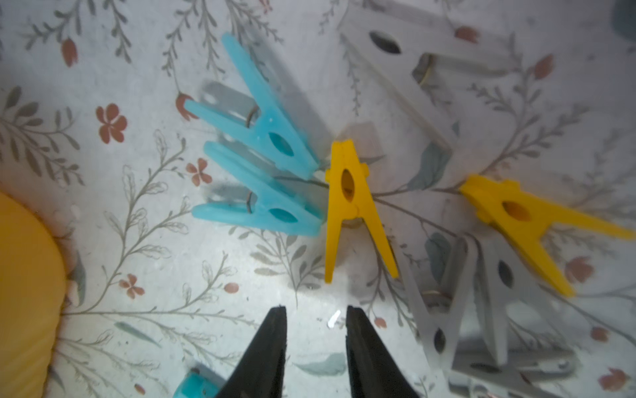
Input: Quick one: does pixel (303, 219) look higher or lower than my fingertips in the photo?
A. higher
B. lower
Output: A
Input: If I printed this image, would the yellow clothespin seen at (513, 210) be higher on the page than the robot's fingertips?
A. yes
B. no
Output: A
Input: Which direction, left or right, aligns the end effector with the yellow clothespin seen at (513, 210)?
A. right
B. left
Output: A
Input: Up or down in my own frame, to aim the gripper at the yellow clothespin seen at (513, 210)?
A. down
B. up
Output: B
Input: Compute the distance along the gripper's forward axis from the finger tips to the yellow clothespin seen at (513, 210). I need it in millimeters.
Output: 8 mm
